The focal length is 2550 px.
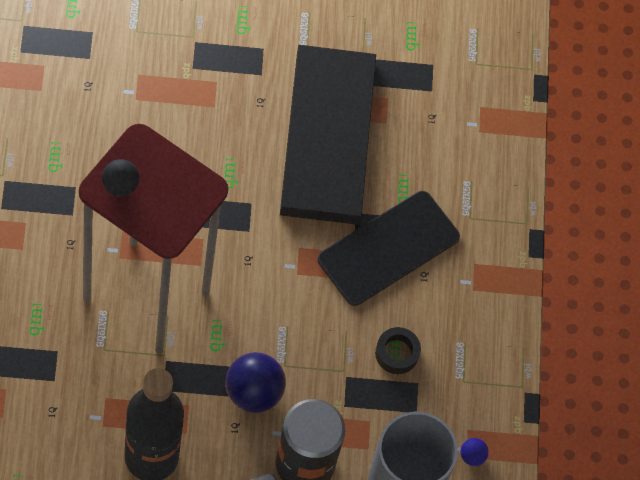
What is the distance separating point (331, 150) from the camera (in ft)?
9.64

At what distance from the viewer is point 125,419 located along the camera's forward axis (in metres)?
2.81

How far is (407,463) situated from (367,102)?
437mm

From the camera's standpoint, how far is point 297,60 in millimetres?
2980

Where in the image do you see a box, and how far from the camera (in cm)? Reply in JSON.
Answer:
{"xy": [328, 135], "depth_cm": 294.4}

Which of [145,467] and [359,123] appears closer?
[145,467]

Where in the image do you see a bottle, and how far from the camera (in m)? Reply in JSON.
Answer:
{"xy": [154, 428], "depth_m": 2.643}

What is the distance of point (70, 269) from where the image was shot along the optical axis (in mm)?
2875

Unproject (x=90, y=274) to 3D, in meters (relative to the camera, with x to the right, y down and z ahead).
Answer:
(-0.251, 0.038, 2.790)

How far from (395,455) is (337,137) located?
1.261 feet

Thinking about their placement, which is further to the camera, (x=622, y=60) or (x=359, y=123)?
(x=622, y=60)

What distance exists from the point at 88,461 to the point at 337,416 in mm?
289

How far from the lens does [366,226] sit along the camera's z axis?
292.0 centimetres

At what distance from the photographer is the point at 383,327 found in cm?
288.0

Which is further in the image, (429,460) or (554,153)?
(554,153)

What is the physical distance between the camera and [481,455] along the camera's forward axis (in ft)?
9.19

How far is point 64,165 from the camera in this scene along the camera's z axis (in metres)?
2.93

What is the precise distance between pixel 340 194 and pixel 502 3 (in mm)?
338

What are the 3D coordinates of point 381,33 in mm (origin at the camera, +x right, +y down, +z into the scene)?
(73, -246, 3032)
